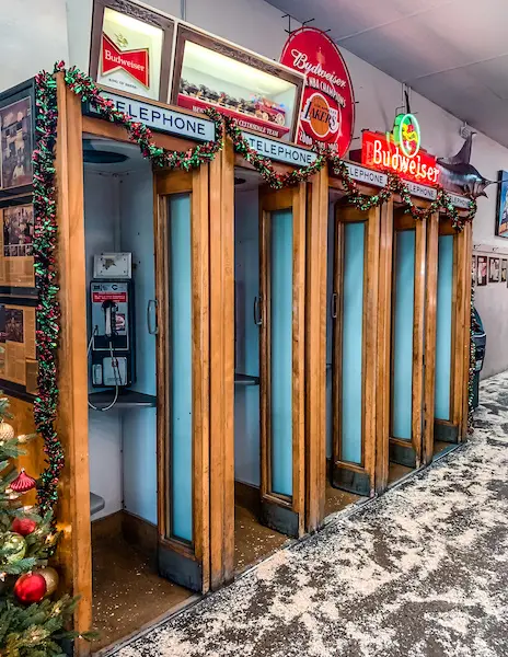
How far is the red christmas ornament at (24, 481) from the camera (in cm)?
247.5
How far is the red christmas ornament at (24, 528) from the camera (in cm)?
236.3
